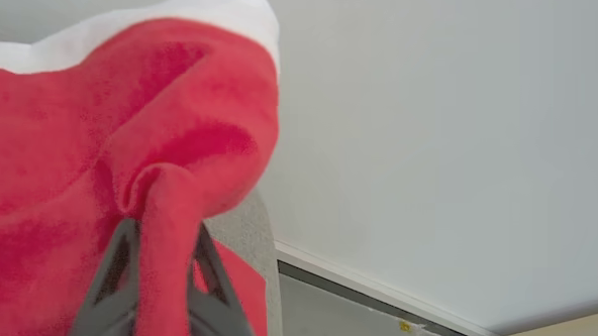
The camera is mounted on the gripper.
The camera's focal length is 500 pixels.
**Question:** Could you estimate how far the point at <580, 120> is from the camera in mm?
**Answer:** 524 mm

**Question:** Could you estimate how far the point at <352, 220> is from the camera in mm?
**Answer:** 627 mm

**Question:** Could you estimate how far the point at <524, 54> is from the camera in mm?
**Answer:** 469 mm

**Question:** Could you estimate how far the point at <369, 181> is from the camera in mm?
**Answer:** 573 mm

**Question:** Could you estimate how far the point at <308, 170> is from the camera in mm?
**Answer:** 556 mm

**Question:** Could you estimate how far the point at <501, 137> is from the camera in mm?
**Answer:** 536 mm

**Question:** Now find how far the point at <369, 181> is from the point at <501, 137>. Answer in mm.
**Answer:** 129 mm

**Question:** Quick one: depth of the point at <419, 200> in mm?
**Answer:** 599 mm

